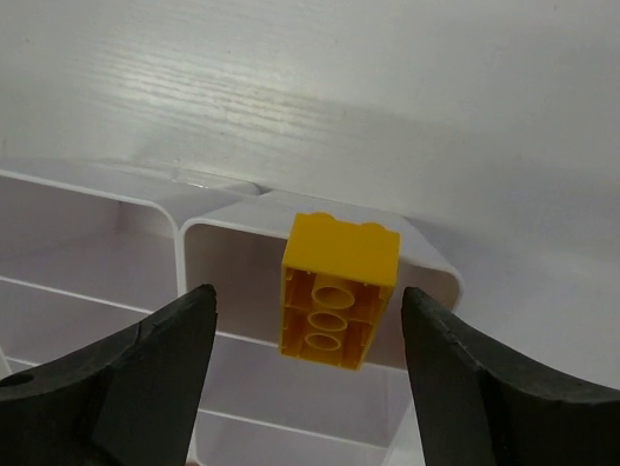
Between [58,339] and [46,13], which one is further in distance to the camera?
[46,13]

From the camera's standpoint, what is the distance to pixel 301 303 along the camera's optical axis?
148mm

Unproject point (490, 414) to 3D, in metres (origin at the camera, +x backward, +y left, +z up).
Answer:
(-0.069, -0.027, -0.028)

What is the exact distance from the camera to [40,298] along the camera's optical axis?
0.23 meters

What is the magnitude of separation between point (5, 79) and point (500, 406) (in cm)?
33.9

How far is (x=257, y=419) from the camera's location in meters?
0.21

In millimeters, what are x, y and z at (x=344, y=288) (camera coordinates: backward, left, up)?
(-134, -10, -16)

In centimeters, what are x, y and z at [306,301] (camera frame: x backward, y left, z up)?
(-14.8, 0.1, -2.2)

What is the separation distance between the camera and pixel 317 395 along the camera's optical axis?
0.786 ft

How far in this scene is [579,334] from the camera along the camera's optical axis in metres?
0.28

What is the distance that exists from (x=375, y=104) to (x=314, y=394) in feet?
0.54

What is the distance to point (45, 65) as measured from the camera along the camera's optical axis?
0.29 metres

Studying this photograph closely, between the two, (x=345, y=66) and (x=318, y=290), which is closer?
(x=318, y=290)

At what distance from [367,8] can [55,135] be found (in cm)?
20.7

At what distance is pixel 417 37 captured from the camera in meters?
0.26

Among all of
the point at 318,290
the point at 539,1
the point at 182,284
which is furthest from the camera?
the point at 539,1

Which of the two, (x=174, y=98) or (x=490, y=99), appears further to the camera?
(x=174, y=98)

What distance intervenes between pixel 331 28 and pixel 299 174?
85 millimetres

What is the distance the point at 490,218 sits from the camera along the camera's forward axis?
0.890 feet

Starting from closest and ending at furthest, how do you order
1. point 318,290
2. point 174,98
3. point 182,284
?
1. point 318,290
2. point 182,284
3. point 174,98

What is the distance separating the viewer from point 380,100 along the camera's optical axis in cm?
26.7

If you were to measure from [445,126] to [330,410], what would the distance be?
0.17 m

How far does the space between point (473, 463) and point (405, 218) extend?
0.681ft
